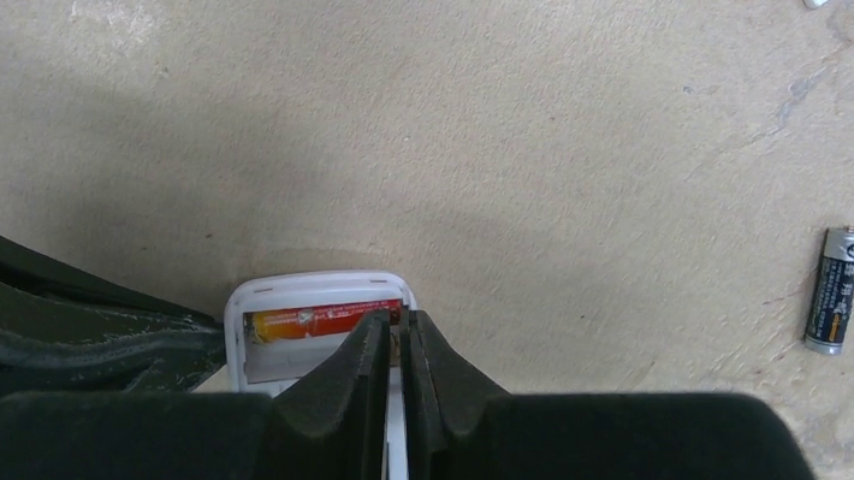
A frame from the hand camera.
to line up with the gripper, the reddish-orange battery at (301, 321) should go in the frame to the right.
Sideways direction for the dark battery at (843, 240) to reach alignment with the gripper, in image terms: left.
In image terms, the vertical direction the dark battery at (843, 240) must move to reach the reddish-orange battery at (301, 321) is down.
